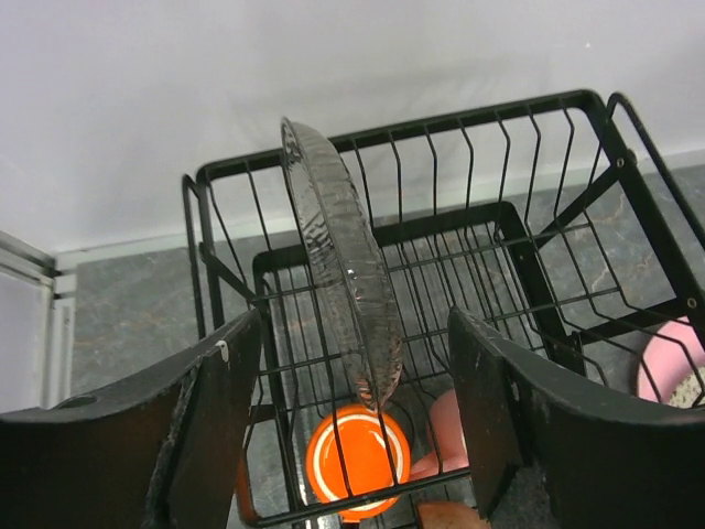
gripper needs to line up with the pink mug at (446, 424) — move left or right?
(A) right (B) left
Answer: A
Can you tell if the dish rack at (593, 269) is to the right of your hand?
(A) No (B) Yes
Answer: B
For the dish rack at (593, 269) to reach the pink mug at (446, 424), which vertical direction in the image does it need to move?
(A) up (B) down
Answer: B
